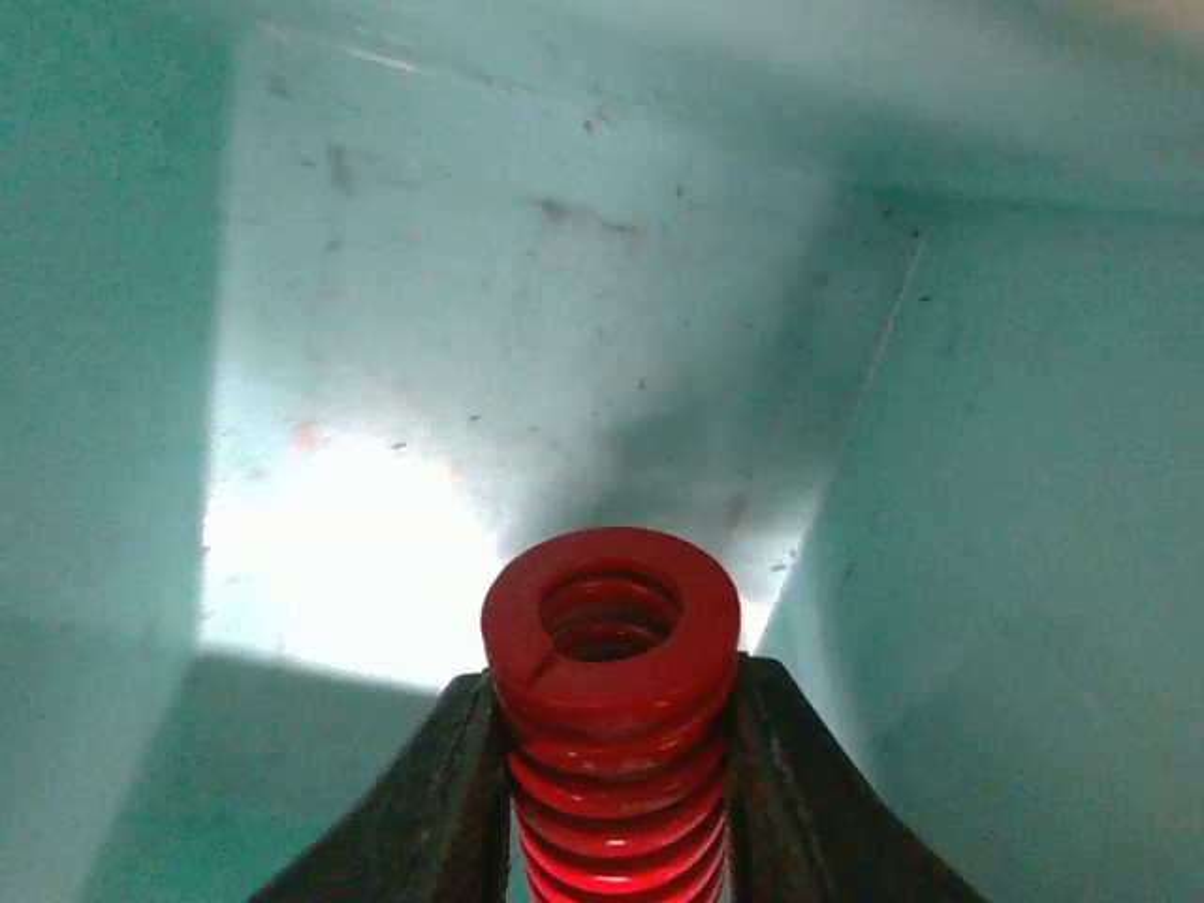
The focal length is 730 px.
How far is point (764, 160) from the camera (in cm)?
9.6
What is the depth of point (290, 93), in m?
0.087
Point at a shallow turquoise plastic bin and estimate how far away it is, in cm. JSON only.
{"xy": [390, 292], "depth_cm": 9.7}
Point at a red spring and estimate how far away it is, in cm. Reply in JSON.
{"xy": [612, 625], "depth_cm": 10.1}
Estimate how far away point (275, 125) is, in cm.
8.8
